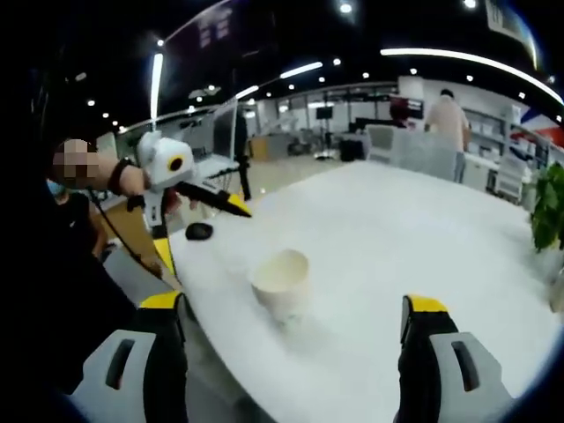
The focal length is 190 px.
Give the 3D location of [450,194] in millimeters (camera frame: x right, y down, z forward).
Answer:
(722, -93, 615)

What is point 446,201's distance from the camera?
1.828 ft

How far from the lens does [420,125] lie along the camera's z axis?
2221 millimetres

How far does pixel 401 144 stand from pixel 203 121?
6020 mm

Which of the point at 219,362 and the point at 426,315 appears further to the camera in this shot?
the point at 219,362

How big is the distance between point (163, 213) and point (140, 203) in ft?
0.166

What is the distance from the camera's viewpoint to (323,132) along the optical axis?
495.6cm

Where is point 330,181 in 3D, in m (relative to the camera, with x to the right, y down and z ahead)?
(0.180, -0.149, 0.827)

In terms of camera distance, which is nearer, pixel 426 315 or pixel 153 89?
pixel 426 315

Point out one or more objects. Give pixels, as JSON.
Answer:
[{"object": "standing person", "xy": [447, 119]}]

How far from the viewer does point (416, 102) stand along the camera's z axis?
2.038m

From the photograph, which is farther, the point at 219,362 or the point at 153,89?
the point at 153,89

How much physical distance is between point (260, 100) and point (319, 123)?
80.81 inches

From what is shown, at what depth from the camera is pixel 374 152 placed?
210.1 cm

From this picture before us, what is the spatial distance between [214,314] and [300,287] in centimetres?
18.9

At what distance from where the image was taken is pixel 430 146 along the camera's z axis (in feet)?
2.724

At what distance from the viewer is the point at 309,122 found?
16.979 feet

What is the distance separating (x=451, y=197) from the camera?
583 millimetres
